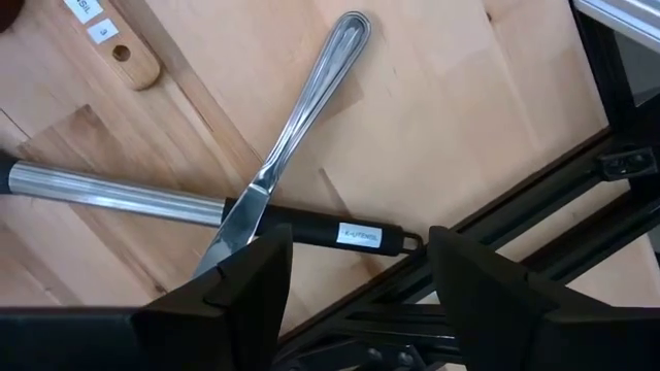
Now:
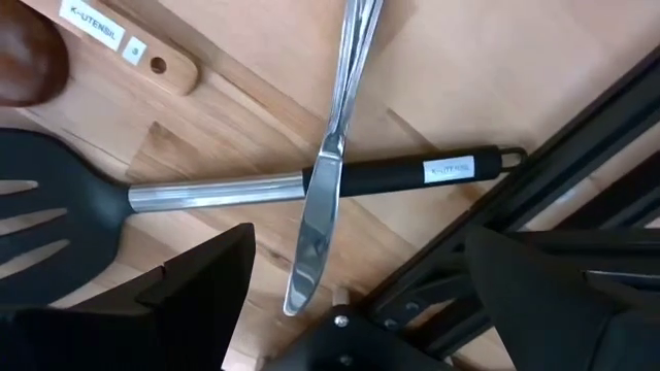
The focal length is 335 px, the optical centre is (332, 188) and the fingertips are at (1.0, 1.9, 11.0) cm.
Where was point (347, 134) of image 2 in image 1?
[278, 178]
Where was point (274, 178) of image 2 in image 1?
[194, 198]
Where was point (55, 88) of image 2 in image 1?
out of view
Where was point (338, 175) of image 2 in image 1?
[261, 212]
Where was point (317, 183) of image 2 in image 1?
[237, 213]
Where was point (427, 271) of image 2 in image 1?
[317, 336]
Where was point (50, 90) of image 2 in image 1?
out of view
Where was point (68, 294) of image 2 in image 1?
out of view
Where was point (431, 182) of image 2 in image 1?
[341, 244]
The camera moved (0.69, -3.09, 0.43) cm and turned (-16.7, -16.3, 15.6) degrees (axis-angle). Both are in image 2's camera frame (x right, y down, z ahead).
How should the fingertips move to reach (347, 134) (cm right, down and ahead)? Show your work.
Same point in image 1: (278, 178)
Lens distortion: small
Without the rotation = (278, 178) rotated by (16.7, 16.3, -15.6) degrees = (359, 80)
Parallax in y = 80 − 134 = -54 px
Pixels from centre = 80 − 188 = -108 px
Depth = (focal length × move down − pixels from centre × move ahead) ÷ parallax = (335 × (-3.09) − (-108) × 0.43) ÷ (-54) = (-1035.15 − (-46.44)) ÷ (-54) = -988.71 ÷ (-54) = 18.3 cm
Right of the camera = (x − centre x) × depth ÷ focal length = (347 − 332) × 18.3 ÷ 335 = 0.8 cm
Down from the camera = (y − centre y) × depth ÷ focal length = (134 − 188) × 18.3 ÷ 335 = -2.9 cm
Offset = (right, down, depth) − fingertips = (0.8, -2.9, 18.3) − (1.0, 1.9, 11.0) = (-0.2, -4.8, 7.3) cm
Between the fingers? no
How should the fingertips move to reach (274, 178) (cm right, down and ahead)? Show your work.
Same point in image 1: (194, 198)
Lens distortion: small
Without the rotation = (194, 198) rotated by (16.7, 16.3, -15.6) degrees = (288, 125)
Parallax in y = 125 − 178 = -53 px
Pixels from centre = 125 − 188 = -63 px
Depth = (focal length × move down − pixels from centre × move ahead) ÷ parallax = (335 × (-3.09) − (-63) × 0.43) ÷ (-53) = (-1035.15 − (-27.09)) ÷ (-53) = -1008.06 ÷ (-53) = 19.0 cm
Right of the camera = (x − centre x) × depth ÷ focal length = (274 − 332) × 19.0 ÷ 335 = -3.3 cm
Down from the camera = (y − centre y) × depth ÷ focal length = (178 − 188) × 19.0 ÷ 335 = -0.6 cm
Offset = (right, down, depth) − fingertips = (-3.3, -0.6, 19.0) − (1.0, 1.9, 11.0) = (-4.3, -2.5, 8.0) cm
Between the fingers? no
